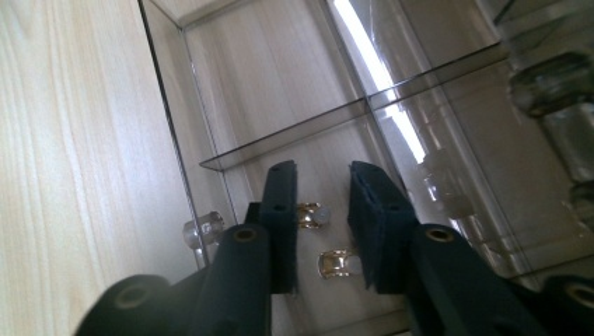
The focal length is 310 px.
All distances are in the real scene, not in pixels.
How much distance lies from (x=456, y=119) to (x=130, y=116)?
140mm

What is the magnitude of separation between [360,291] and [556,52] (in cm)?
8.9

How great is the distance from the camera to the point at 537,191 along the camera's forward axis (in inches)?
4.07

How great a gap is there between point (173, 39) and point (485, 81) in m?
0.14

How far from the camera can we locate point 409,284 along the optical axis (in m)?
0.07

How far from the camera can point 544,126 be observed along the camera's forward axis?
6.1cm

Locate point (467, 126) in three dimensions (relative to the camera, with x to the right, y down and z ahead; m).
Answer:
(0.063, -0.015, 0.111)

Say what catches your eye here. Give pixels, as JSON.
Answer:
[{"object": "clear knob", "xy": [203, 231]}]

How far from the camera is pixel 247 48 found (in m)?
0.14

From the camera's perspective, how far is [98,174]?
14.0cm

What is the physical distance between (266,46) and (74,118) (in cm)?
10.1

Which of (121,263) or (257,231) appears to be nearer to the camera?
(257,231)

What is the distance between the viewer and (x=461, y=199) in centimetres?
10.8

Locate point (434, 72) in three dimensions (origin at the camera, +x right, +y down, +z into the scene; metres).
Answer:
(0.053, -0.037, 0.116)

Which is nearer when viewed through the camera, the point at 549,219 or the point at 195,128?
the point at 549,219

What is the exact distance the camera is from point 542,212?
0.335 ft

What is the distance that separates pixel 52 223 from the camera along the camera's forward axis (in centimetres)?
14.1

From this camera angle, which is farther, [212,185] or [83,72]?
[83,72]
